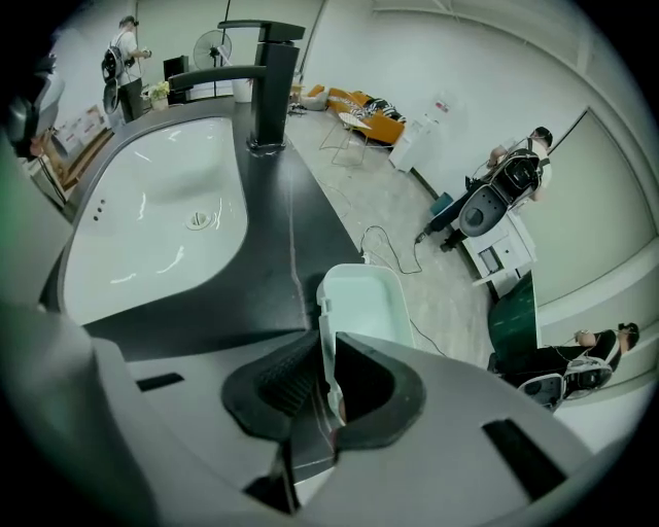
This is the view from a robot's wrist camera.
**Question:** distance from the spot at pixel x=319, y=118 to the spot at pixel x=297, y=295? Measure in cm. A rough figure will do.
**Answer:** The vector from the spot at pixel x=319, y=118 to the spot at pixel x=297, y=295 has a length of 339cm.

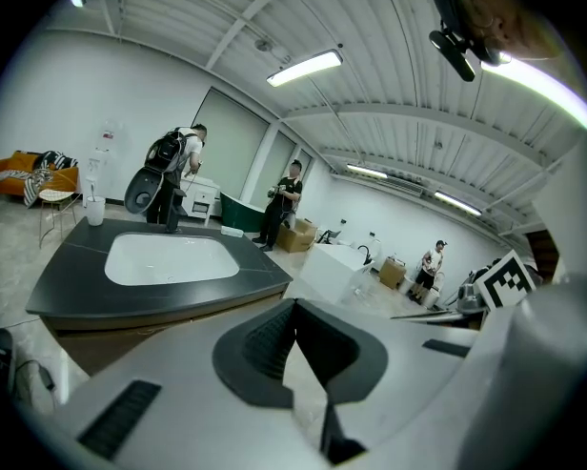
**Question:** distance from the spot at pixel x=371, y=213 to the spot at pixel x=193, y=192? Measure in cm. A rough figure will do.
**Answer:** The vector from the spot at pixel x=371, y=213 to the spot at pixel x=193, y=192 has a length of 491cm.

